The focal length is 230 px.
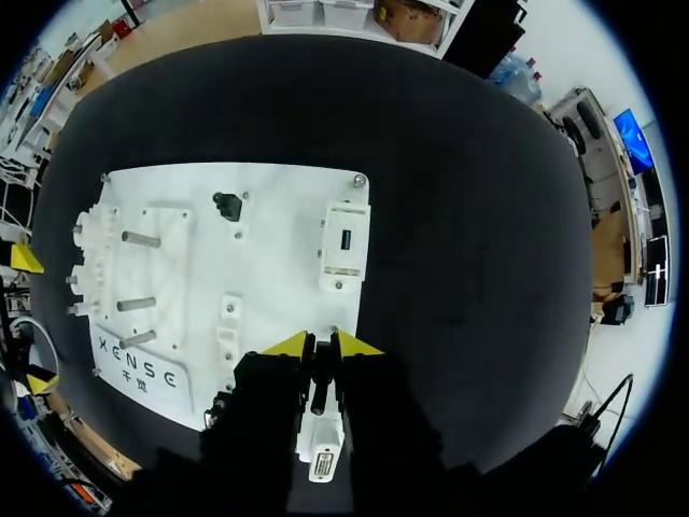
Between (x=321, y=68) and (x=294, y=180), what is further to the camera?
(x=321, y=68)

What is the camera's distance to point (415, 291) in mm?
175

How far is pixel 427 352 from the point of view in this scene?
0.171 meters

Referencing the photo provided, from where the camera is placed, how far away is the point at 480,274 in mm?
181

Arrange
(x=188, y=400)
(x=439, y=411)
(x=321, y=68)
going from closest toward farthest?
(x=188, y=400), (x=439, y=411), (x=321, y=68)

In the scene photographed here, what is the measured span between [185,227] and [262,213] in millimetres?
66

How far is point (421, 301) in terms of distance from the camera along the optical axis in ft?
0.572

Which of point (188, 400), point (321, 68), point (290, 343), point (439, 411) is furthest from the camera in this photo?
point (321, 68)

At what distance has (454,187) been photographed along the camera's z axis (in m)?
0.185

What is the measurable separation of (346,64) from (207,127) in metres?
0.165

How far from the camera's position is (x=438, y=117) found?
0.622 feet

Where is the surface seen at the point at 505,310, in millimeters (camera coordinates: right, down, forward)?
(179, 61, 180)

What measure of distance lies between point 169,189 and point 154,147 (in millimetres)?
73

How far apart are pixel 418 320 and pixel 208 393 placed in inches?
7.48

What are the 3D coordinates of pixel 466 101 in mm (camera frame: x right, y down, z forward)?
(162, -182, 195)

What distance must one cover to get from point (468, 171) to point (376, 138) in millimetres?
98

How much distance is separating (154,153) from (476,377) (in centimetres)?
40.7

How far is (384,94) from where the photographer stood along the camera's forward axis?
18.8 centimetres

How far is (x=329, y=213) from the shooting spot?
0.479ft

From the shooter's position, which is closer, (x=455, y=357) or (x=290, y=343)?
(x=290, y=343)

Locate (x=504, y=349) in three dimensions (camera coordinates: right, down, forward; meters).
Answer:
(0.185, 0.105, 0.177)

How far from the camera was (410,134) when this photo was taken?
186 millimetres

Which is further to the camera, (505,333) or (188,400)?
(505,333)
